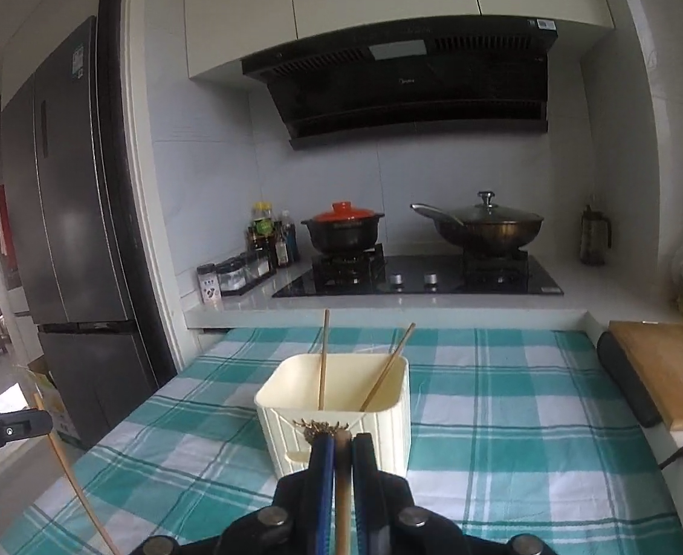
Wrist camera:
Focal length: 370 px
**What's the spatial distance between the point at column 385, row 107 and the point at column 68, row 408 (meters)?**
1.894 meters

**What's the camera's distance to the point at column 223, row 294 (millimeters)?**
1079 millimeters

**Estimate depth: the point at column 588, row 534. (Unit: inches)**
9.8 inches

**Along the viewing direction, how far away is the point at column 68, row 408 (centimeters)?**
138.0 centimeters

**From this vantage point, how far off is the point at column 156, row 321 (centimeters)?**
95.1 centimeters

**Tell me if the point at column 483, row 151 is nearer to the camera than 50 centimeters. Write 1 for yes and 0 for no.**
0

